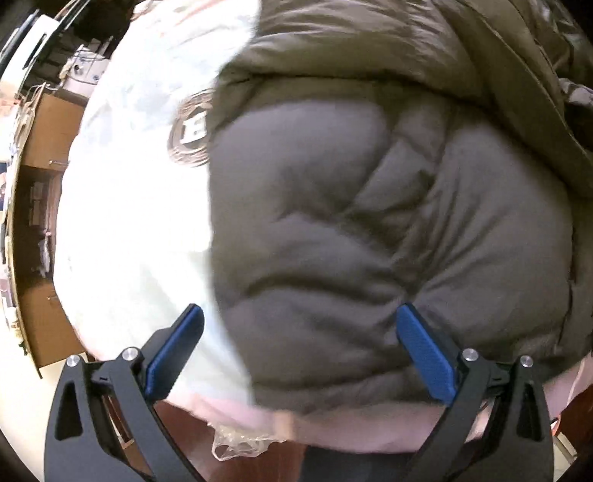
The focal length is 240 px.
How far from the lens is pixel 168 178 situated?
215mm

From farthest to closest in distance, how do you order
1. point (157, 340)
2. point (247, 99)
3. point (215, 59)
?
1. point (215, 59)
2. point (247, 99)
3. point (157, 340)

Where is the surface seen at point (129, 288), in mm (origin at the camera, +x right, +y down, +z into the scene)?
(-212, 61, 239)

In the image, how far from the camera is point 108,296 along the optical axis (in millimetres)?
255

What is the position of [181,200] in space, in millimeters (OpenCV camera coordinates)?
(-115, -40, 212)

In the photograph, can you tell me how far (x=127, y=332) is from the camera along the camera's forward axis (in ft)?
0.806

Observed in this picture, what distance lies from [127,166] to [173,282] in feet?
0.552

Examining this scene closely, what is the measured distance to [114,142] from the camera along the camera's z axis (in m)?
0.249

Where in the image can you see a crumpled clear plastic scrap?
[237, 443]

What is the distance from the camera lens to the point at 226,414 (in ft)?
0.695

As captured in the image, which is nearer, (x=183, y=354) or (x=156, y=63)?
(x=183, y=354)

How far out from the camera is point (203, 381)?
21.6cm

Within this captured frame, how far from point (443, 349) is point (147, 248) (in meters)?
0.273

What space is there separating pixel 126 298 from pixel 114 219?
0.106m

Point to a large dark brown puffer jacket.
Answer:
[375, 209]

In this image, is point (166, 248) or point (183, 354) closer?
point (183, 354)

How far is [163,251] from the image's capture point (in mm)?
220

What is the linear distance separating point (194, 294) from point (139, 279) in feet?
0.295

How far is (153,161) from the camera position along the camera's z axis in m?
0.221
